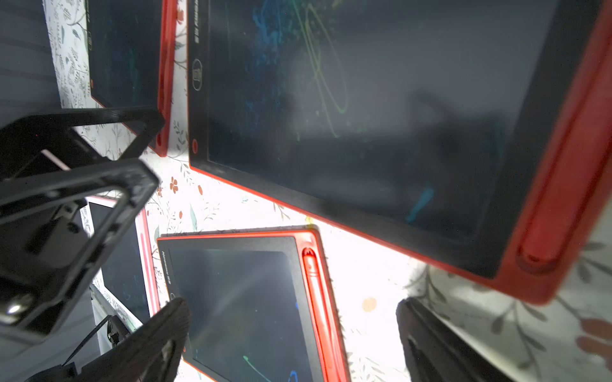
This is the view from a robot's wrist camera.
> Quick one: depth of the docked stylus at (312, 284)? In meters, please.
0.129m.
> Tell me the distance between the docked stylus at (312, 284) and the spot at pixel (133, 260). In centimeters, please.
31.6cm.
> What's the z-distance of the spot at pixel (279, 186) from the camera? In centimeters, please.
13.4cm.
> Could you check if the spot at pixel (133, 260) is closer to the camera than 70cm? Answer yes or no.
Yes.
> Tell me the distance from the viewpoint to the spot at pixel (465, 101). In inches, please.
3.1in.
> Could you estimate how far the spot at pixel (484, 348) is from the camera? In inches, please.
3.4in.
